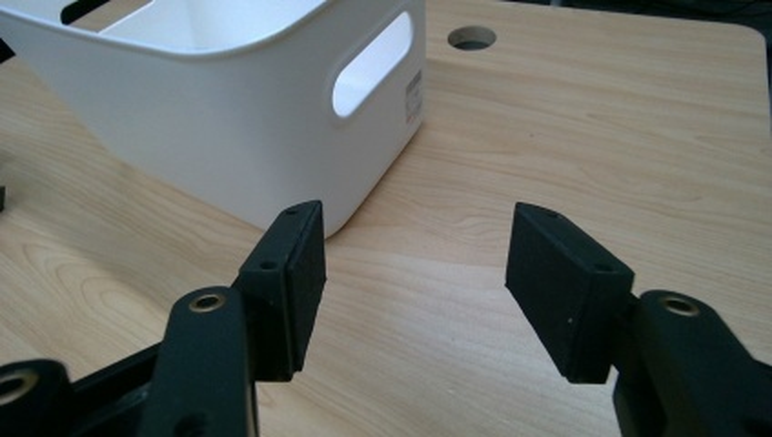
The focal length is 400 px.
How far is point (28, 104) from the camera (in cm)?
43.2
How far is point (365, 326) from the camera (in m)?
0.232
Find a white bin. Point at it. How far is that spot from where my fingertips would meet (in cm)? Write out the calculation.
Where the fingertips would meet: pixel (416, 241), depth ~ 11.2 cm
White bin: pixel (250, 95), depth ~ 16.4 cm
Forward = object depth - fingertip depth = 16.4 - 11.2 = 5.2 cm
Right of the fingertips ~ -6.5 cm
Down from the fingertips ~ -5.8 cm
Straight-line distance = sqrt(forward**2 + right**2 + down**2) = sqrt(5.2**2 + (-6.5)**2 + (-5.8)**2) = 10.1 cm
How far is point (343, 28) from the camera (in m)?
0.178
